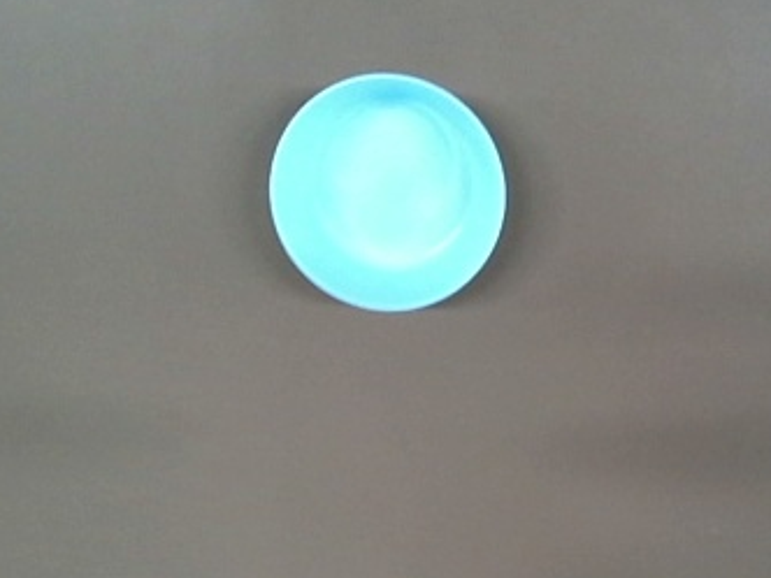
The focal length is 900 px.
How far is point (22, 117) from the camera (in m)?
0.477
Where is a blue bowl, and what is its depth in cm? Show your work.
Location: (388, 175)
Opposite edges: (270, 192), (505, 192)
Apparent span = 505 − 270 = 235 px
Actual span ≈ 12.1 cm
Depth = focal length × actual span / apparent span = 900 × 12.1 / 235 = 46.3 cm
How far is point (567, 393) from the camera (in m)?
0.548
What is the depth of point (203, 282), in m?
0.513
